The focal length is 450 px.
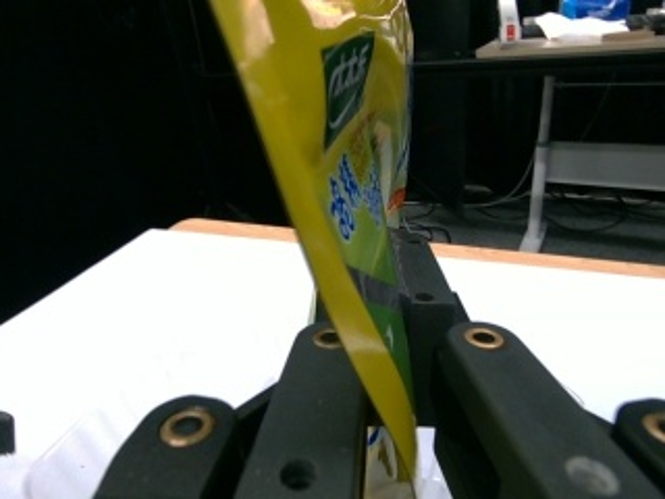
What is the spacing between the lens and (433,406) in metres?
0.081

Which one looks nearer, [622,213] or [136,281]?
[136,281]

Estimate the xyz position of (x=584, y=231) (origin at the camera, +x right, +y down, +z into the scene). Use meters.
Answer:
(0.968, -0.067, 1.703)

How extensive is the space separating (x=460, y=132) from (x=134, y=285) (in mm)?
1340

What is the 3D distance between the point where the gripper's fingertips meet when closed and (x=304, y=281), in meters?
0.370

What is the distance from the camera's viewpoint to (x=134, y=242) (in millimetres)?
627

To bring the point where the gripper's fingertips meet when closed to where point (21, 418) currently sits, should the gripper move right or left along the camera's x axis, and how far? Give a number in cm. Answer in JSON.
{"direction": "left", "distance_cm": 26.0}

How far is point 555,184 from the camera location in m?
1.598

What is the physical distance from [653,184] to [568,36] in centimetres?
67.0

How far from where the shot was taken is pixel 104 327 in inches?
18.08

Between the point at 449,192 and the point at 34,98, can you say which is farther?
the point at 449,192

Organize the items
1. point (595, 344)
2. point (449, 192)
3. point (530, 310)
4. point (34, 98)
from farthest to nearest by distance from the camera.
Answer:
point (449, 192)
point (34, 98)
point (530, 310)
point (595, 344)

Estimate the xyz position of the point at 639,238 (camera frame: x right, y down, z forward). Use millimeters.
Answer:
(1122, -42, 1618)

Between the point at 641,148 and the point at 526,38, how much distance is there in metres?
0.576

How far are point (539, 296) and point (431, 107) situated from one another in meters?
1.342

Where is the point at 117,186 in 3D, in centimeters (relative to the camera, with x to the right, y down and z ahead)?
(-59.3, -17.5, 125.6)

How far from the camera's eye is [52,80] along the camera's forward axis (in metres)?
1.073

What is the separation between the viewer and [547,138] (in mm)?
1455

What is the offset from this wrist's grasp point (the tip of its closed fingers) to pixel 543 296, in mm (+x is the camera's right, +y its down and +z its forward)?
(179, 36, 290)

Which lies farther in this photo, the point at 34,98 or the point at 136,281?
the point at 34,98

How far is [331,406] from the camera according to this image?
60mm

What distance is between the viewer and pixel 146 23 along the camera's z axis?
4.279ft

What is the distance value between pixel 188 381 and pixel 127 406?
4.1 cm

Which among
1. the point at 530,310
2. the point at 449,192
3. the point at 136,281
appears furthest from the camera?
the point at 449,192

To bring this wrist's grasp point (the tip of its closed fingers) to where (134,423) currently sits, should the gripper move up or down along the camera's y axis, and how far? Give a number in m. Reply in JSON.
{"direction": "down", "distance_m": 0.091}

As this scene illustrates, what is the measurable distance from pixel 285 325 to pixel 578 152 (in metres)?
1.436

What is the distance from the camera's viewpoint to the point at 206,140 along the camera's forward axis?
146.3 cm
